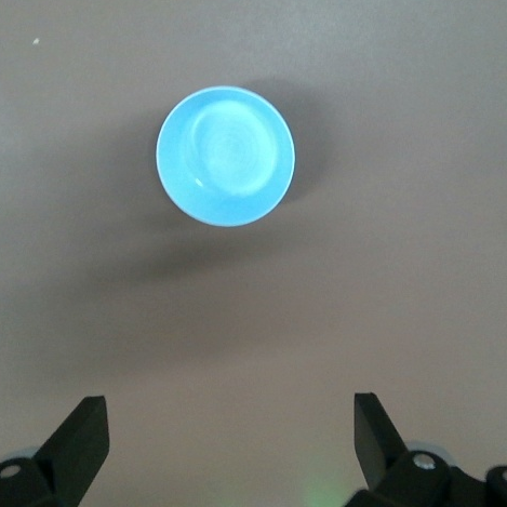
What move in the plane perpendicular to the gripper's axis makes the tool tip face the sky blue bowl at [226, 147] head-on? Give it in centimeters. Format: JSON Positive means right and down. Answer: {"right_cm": -1.8, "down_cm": -12.9}
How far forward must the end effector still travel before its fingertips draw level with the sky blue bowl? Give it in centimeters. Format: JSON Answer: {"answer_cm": 25.5}
